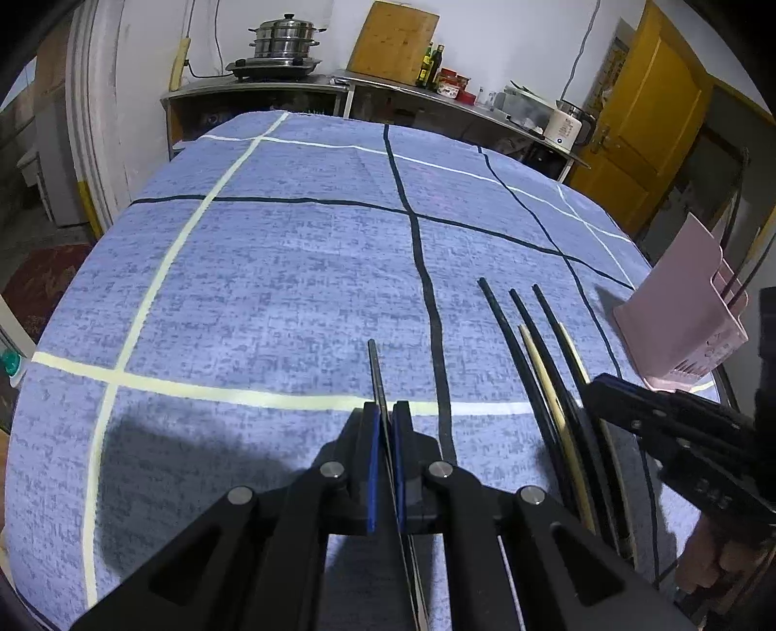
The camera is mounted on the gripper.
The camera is 12 cm above the work surface.
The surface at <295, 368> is 0 cm above the work surface.
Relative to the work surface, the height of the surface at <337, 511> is 4 cm.
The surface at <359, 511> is 4 cm above the work surface.
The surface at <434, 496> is 4 cm above the work surface.
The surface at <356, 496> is 4 cm above the work surface.
